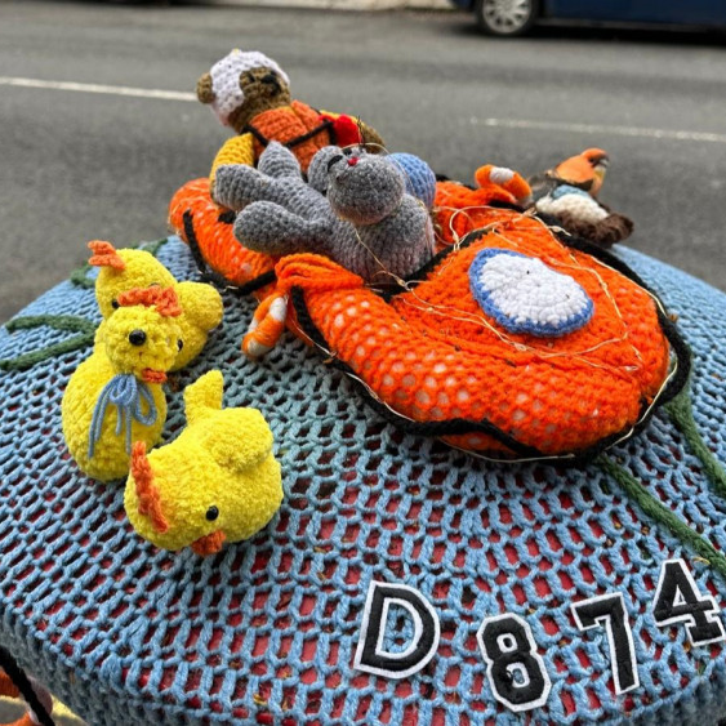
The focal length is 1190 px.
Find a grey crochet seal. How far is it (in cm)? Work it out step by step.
Position in the image: (330, 219)
Edges: (214, 183), (433, 237)
Size in pixels = sqrt((433 - 214)**2 + (237 - 183)**2) = 226 px
Actual size ~ 11.6 cm
Distance from the camera = focal length * actual size / size in pixels = 1190 * 11.6 / 226 = 61.1 cm
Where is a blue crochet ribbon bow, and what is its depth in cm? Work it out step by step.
Position in the image: (125, 408)
Edges: (88, 455), (142, 381)
Size in pixels = sqrt((142 - 88)**2 + (455 - 381)**2) = 92 px
Actual size ~ 4.4 cm
Distance from the camera = focal length * actual size / size in pixels = 1190 * 4.4 / 92 = 56.9 cm
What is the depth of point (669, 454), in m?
0.590
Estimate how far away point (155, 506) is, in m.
0.504
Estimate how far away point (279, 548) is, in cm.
55.1
